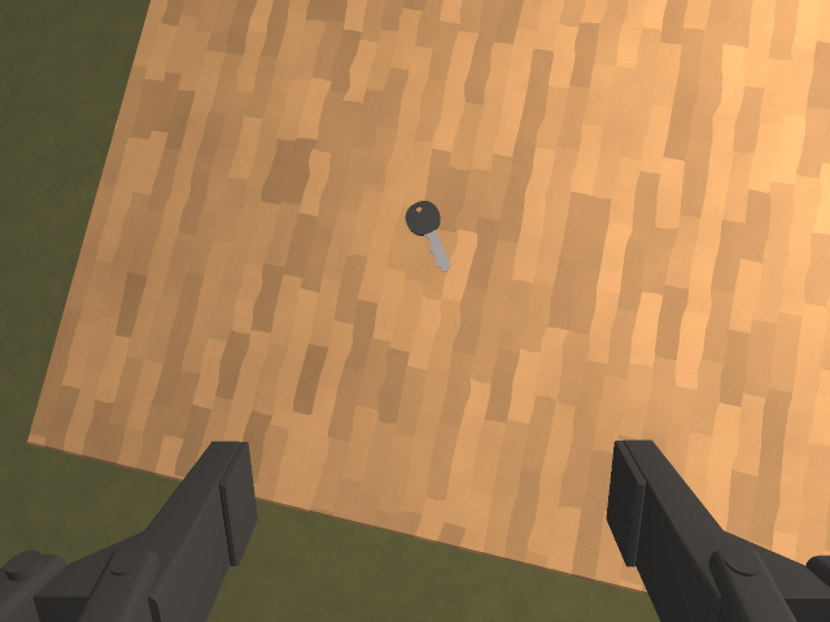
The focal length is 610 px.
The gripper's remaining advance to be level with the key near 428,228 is 265 millimeters.
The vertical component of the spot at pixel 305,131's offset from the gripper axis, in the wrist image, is 54 millimeters up.
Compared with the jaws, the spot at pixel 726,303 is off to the right.
